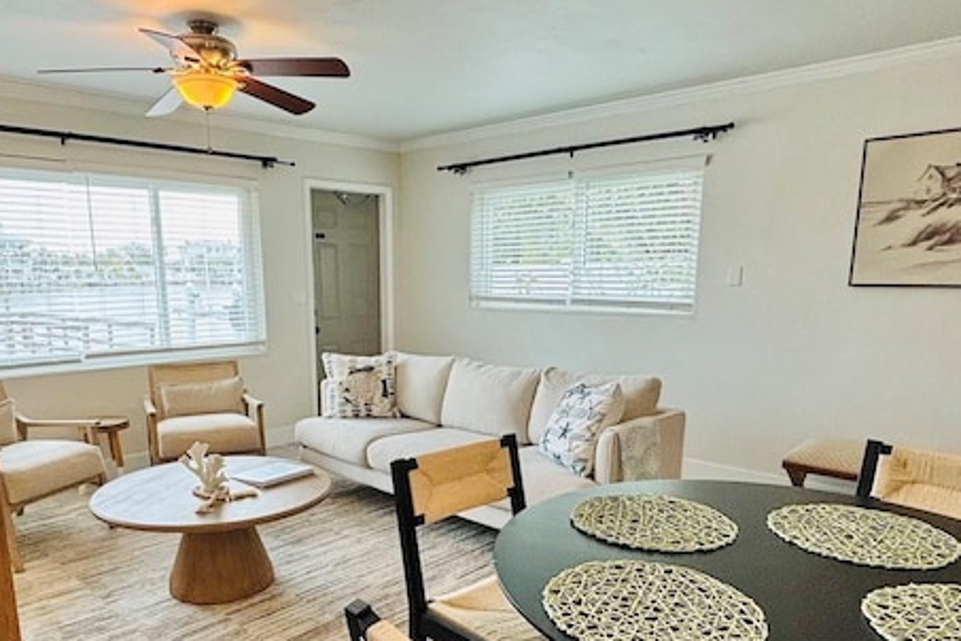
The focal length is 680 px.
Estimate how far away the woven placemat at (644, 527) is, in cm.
161.9
